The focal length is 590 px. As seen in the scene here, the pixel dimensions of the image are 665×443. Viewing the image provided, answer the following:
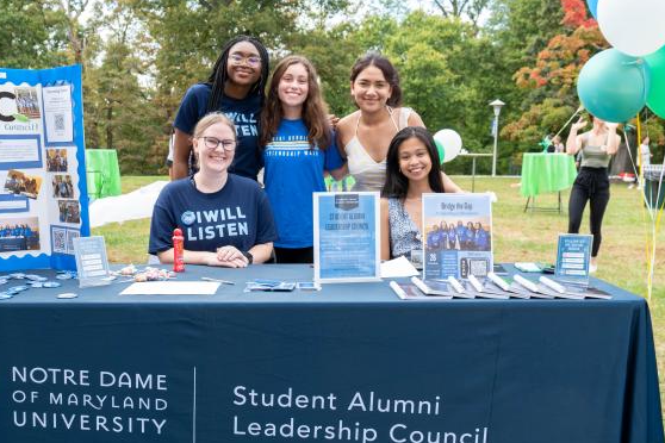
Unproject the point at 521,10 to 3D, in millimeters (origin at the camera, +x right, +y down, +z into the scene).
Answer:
(8872, -9996, 28881)

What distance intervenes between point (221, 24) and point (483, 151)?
17.8 m

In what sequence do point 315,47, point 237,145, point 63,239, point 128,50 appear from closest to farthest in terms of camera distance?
point 63,239, point 237,145, point 315,47, point 128,50

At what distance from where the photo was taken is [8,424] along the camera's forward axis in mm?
1845

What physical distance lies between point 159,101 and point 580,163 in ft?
78.1

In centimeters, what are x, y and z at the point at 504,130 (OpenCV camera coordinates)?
(719, -382, 2546)

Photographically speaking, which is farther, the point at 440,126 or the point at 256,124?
the point at 440,126

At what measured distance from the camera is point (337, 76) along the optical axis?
1981cm

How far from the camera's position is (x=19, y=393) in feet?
6.03

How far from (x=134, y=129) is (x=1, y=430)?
2785 cm

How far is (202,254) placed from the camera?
2.39 metres

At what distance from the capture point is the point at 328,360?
6.06ft

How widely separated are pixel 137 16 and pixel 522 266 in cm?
2631

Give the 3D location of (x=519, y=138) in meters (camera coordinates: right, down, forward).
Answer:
(8.74, -3.89, 28.60)

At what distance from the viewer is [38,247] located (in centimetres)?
228

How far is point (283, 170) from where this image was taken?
2.84 m

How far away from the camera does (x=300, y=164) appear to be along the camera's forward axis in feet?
9.32

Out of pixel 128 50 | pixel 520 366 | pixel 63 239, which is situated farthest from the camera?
pixel 128 50

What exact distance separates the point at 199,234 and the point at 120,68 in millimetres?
28272

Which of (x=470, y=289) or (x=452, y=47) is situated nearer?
(x=470, y=289)

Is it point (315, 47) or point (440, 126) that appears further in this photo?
point (440, 126)

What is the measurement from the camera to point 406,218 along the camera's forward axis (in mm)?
2651

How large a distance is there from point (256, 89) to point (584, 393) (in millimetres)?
1991
